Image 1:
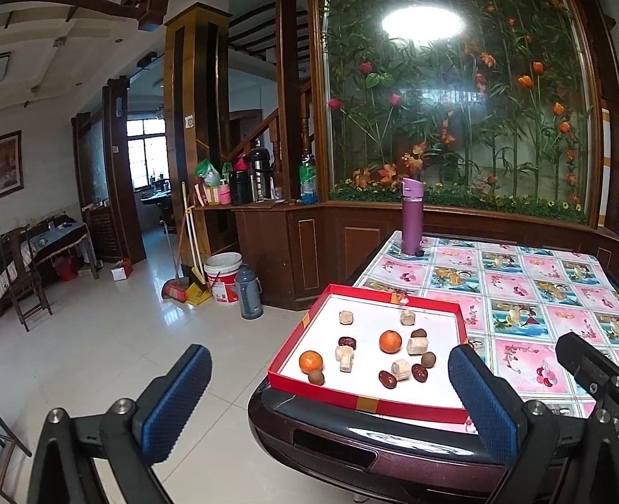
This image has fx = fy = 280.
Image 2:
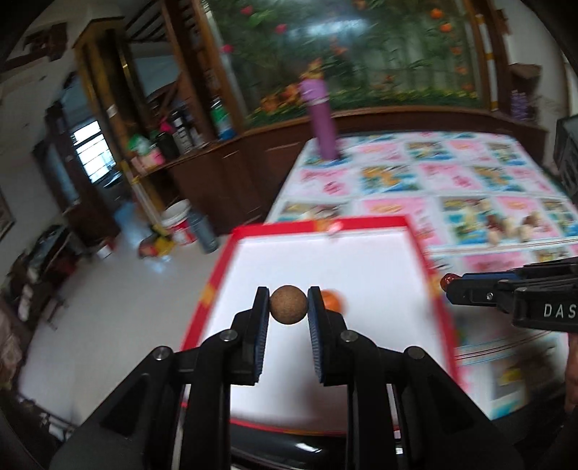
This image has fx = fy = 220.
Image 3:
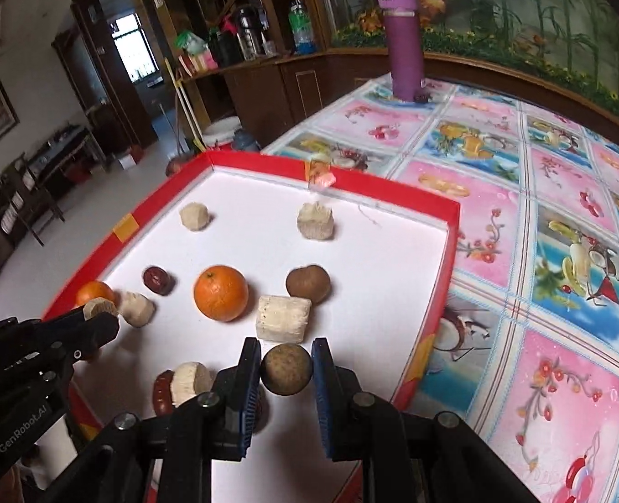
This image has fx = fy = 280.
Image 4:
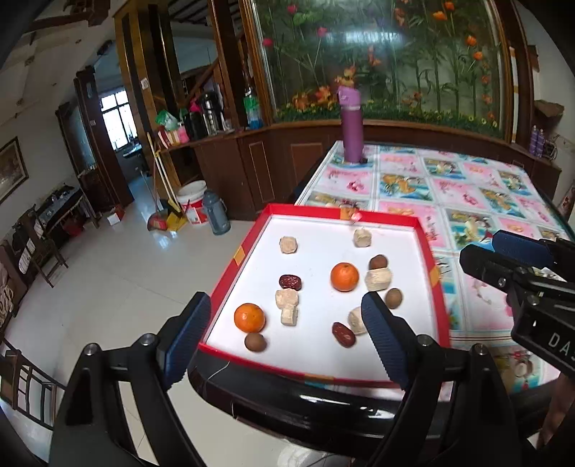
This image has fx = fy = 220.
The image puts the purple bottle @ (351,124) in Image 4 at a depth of 53 centimetres.
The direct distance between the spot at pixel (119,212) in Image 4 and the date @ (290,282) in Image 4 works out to 330 centimetres.
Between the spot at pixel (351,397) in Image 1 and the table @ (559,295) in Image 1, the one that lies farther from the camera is the table @ (559,295) in Image 1.
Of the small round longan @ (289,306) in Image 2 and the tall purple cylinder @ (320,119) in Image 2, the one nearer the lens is the small round longan.
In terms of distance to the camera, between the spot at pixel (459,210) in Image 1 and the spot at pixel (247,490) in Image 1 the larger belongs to the spot at pixel (459,210) in Image 1.
